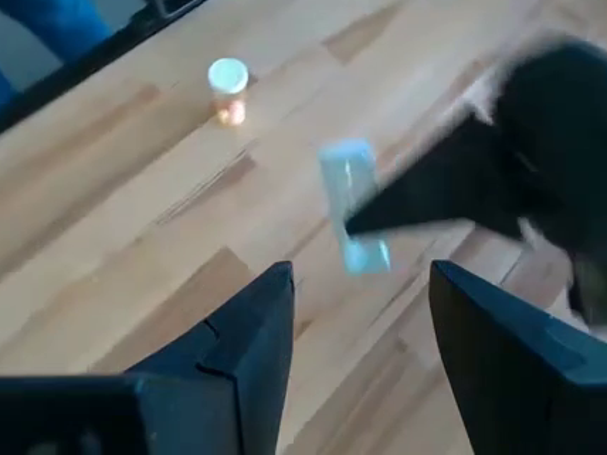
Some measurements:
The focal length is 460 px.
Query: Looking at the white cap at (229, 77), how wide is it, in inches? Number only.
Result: 1.1
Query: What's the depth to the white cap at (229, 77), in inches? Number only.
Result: 13.0
